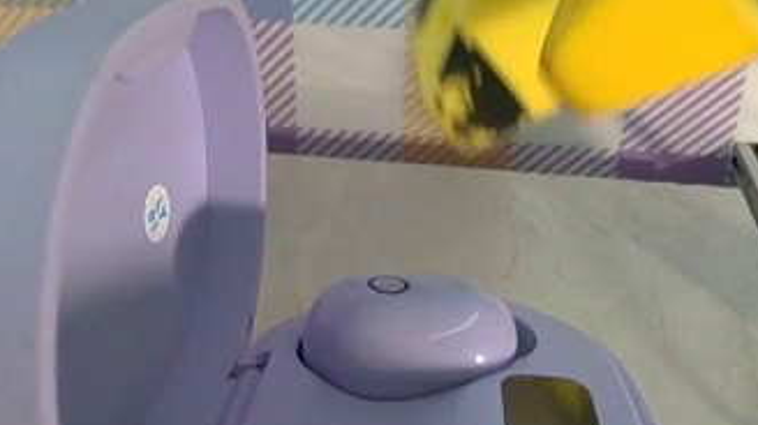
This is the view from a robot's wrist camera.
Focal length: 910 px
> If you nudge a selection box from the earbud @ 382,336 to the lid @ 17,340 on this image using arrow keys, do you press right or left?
left
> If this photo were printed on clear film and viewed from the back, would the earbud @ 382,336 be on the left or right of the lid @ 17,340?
left
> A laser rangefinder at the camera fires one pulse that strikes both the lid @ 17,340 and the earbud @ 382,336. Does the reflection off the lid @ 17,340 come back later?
no
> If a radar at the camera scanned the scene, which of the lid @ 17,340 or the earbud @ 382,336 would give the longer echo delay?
the earbud
